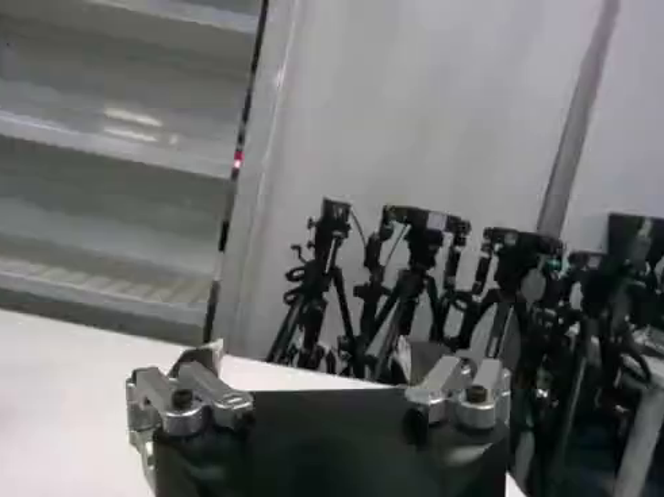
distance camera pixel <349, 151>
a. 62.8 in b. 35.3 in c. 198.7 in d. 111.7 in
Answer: a. 62.8 in
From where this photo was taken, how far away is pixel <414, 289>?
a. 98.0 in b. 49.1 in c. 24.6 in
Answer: b. 49.1 in
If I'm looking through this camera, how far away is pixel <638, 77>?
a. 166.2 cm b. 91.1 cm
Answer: a. 166.2 cm
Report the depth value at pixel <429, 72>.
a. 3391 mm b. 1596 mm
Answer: b. 1596 mm
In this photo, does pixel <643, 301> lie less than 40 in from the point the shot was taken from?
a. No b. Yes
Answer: a. No
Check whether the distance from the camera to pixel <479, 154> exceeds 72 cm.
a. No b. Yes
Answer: b. Yes
